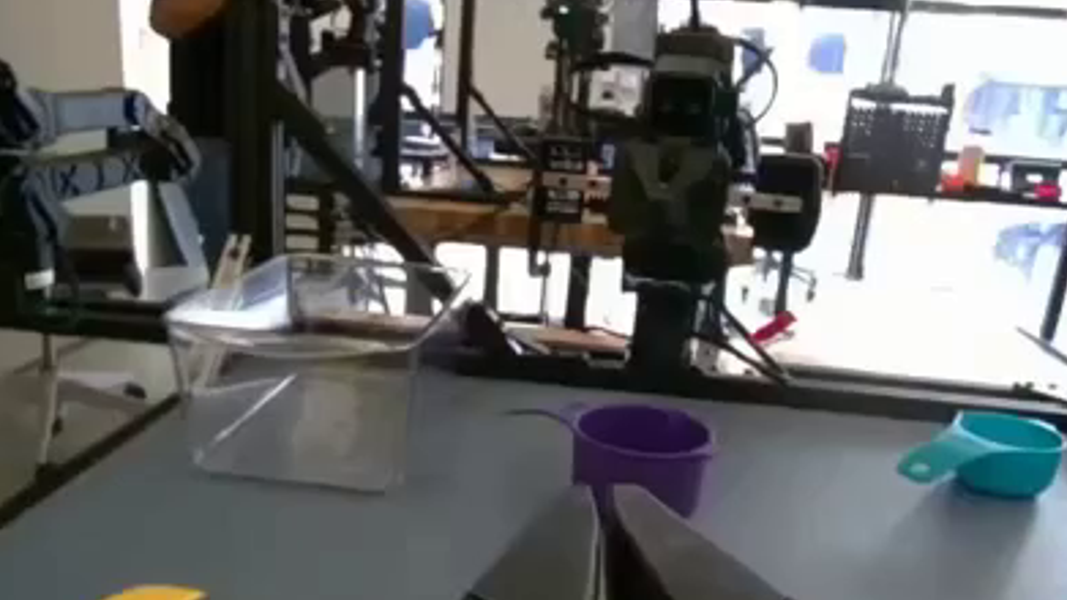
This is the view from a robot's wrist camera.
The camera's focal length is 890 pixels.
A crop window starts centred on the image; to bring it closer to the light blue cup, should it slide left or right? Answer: Right
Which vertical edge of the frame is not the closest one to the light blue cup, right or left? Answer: Left
